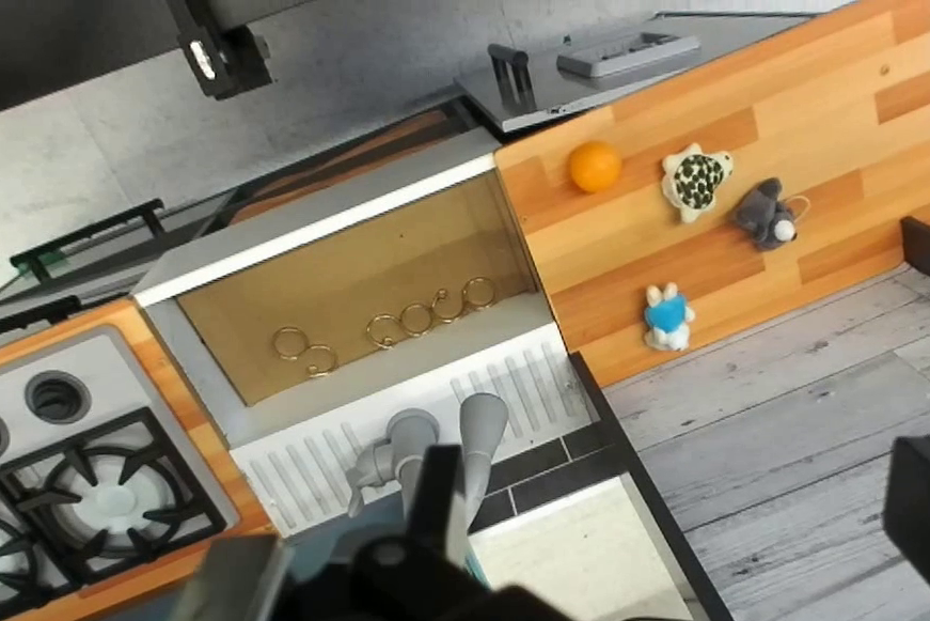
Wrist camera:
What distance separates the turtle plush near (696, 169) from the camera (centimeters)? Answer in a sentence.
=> In camera coordinates, the turtle plush near (696, 169) has a depth of 71.4 cm.
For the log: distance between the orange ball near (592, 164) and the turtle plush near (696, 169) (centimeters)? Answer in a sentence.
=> The straight-line distance between the orange ball near (592, 164) and the turtle plush near (696, 169) is 10.4 cm.
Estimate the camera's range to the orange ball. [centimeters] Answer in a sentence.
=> The scene depth at the orange ball is 67.8 cm.
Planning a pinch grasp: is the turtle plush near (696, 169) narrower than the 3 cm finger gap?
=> No
